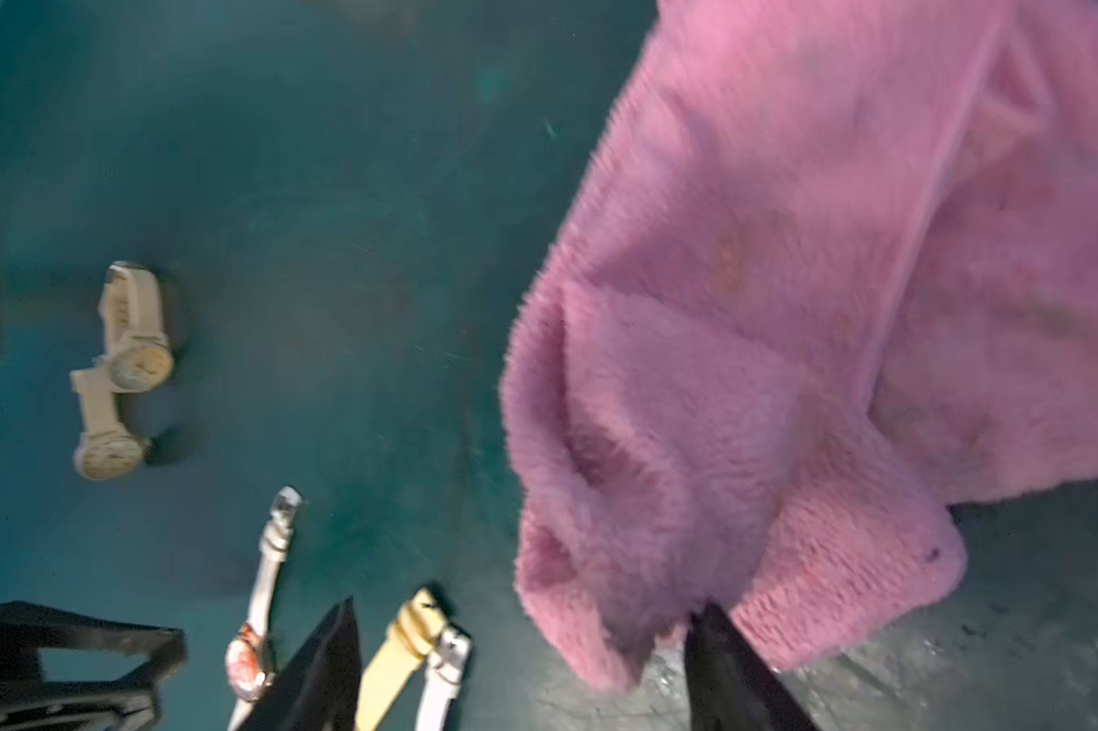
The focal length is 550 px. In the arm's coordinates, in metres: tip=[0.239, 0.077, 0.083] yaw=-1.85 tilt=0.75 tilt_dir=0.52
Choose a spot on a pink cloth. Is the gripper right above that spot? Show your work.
Pink cloth: at (917, 275)
Spot straight below the gripper: (666, 522)
Offset right in the image ≈ 0.060 m
Offset up in the image ≈ 0.063 m
Image right, in the arm's axes = (cos(yaw), sin(yaw)) = (cos(-1.85), sin(-1.85)) = (-0.276, -0.961)
Image up, in the arm's axes = (-sin(yaw), cos(yaw)) = (0.961, -0.276)
Move = offset right · image right + offset up · image up = 0.060 · (-0.276, -0.961) + 0.063 · (0.961, -0.276) = (0.044, -0.075) m
Target = tip + move = (0.239, 0.077) + (0.044, -0.075) = (0.283, 0.002) m
Distance to move = √(0.044² + (-0.075)²) = 0.087 m
Lined up (within 0.02 m)? 0.087 ≥ 0.02, so no
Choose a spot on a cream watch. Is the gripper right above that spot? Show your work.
Cream watch: at (414, 631)
Spot straight below the gripper: (666, 522)
Offset right in the image ≈ -0.093 m
Offset up in the image ≈ -0.053 m
Image right, in the arm's axes = (cos(yaw), sin(yaw)) = (cos(-1.85), sin(-1.85)) = (-0.276, -0.961)
Image up, in the arm's axes = (-sin(yaw), cos(yaw)) = (0.961, -0.276)
Move = offset right · image right + offset up · image up = -0.093 · (-0.276, -0.961) + (-0.053) · (0.961, -0.276) = (-0.025, 0.104) m
Target = tip + move = (0.239, 0.077) + (-0.025, 0.104) = (0.214, 0.181) m
Distance to move = √((-0.025)² + 0.104²) = 0.107 m
Lined up (within 0.02 m)? 0.107 ≥ 0.02, so no
